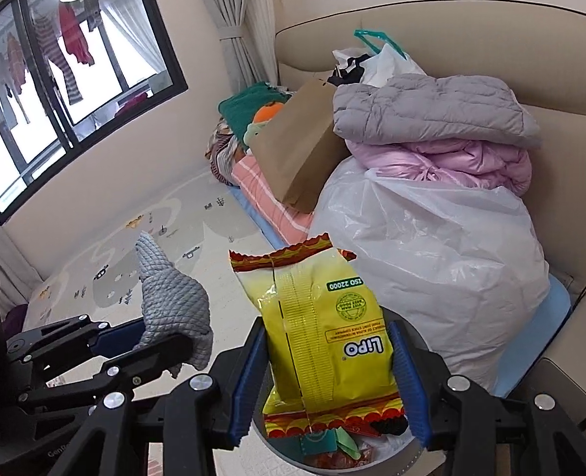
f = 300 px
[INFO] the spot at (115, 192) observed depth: 157 centimetres
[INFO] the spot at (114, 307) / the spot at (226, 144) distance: 84 centimetres
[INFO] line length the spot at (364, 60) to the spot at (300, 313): 89 centimetres
